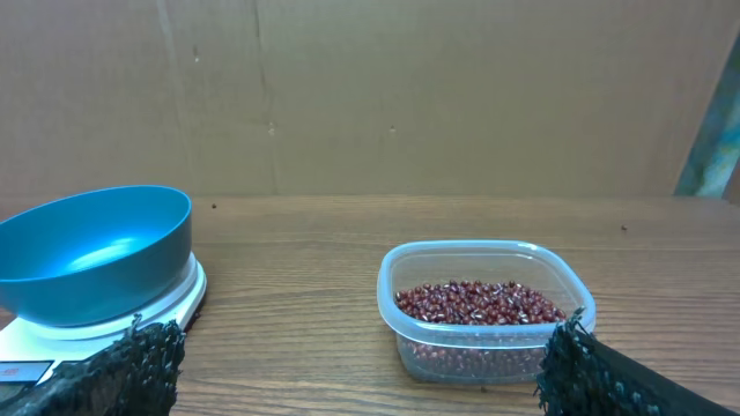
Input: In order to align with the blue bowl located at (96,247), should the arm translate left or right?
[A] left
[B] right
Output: A
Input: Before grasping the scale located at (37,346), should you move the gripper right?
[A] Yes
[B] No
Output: B
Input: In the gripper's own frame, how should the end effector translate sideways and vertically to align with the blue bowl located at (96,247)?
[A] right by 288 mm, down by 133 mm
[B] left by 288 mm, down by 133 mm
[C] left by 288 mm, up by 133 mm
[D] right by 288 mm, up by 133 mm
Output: B
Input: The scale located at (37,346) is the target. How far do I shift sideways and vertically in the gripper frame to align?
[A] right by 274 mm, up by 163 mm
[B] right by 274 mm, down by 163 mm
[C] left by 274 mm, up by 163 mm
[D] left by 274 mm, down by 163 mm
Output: D
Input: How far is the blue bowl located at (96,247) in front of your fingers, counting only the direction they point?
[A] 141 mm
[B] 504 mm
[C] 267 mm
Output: C
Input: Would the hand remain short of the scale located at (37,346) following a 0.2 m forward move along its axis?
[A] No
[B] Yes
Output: A
